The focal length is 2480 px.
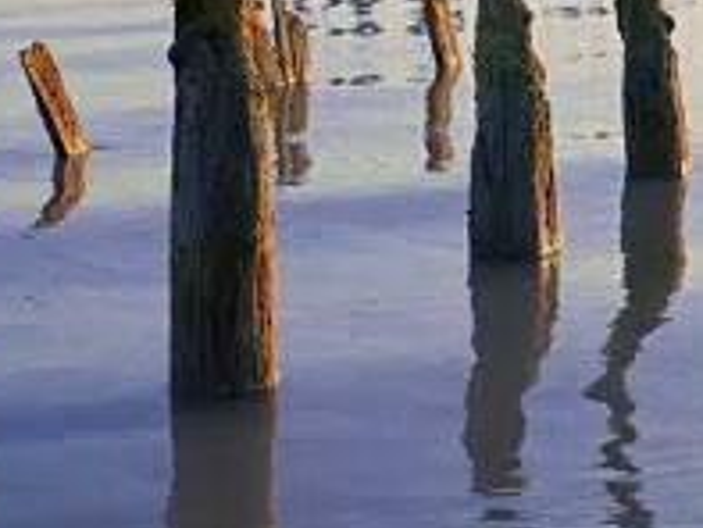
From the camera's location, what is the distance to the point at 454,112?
17075mm

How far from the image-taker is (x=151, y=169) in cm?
1433

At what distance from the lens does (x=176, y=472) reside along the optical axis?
7170 millimetres

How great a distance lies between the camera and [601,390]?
8256 millimetres

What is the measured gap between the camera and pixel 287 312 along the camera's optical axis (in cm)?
973

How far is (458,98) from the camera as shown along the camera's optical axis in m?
18.0

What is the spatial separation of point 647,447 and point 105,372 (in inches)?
84.4

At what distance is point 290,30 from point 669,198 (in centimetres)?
635

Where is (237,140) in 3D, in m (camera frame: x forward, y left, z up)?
(7.47, 0.34, 0.37)

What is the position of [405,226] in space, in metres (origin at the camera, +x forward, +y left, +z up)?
(11.95, -0.26, 0.18)

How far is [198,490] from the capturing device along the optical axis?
6.97 metres

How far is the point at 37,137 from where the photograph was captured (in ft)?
52.1

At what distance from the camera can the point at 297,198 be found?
13.0 meters

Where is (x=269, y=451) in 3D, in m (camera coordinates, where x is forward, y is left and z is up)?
(7.39, 0.24, -0.56)

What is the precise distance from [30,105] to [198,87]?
1040 cm

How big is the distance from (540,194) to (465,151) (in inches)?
176

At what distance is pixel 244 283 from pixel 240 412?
0.42 m
